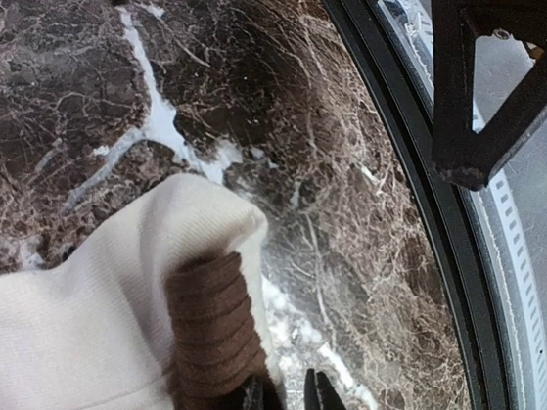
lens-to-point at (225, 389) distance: 7.8 centimeters
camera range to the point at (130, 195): 10.2 centimeters
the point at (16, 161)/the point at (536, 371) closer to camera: the point at (16, 161)
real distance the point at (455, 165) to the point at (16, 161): 13.5 centimeters
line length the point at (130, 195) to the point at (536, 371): 31.2 centimeters
